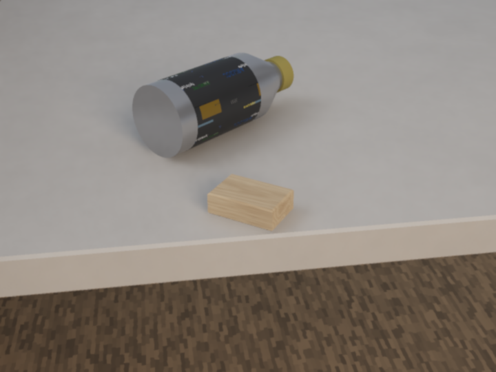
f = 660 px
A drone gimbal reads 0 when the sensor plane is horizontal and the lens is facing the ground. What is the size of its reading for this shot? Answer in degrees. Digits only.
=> 60
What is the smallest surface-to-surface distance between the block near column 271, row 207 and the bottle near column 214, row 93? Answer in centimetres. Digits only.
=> 5.2
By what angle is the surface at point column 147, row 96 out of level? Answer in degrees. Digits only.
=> 90
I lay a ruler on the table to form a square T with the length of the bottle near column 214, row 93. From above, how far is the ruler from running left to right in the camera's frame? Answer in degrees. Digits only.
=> 43
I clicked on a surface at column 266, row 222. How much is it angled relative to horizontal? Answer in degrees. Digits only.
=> 90
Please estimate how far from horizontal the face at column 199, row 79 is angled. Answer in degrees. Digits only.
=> 22
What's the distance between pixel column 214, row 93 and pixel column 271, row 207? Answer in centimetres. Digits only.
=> 12.4
